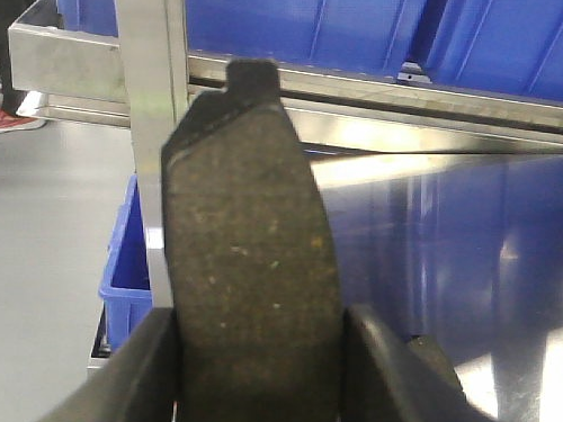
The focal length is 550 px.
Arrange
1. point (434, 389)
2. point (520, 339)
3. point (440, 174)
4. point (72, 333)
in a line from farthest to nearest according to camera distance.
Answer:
point (72, 333), point (440, 174), point (520, 339), point (434, 389)

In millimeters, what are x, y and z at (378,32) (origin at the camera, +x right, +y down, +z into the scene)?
(124, -229, 714)

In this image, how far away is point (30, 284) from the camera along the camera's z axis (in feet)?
5.169

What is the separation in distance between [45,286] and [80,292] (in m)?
0.104

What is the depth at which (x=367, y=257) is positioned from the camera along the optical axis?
49.3cm

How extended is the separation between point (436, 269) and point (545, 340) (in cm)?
9.9

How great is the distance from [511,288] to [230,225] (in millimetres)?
422

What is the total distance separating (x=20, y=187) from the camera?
6.460 feet

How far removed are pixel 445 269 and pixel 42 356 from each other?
119.5 cm

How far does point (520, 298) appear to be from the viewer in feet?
1.505

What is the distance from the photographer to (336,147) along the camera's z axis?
659mm

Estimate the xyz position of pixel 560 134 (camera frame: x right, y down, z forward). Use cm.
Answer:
(35.0, -9.7, 71.5)

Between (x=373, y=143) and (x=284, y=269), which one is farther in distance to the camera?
(x=373, y=143)

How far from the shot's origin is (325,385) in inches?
4.28

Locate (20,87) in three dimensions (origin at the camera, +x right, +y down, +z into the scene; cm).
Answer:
(-28.8, -13.7, 60.7)

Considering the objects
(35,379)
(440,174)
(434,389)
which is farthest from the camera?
(35,379)

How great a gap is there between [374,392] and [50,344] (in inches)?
58.12

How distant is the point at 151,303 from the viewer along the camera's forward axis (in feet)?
2.773

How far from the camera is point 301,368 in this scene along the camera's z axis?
107mm

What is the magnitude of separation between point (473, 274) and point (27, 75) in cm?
50.4

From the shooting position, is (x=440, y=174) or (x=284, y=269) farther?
(x=440, y=174)

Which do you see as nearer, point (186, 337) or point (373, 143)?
point (186, 337)

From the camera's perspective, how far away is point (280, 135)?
0.103 m
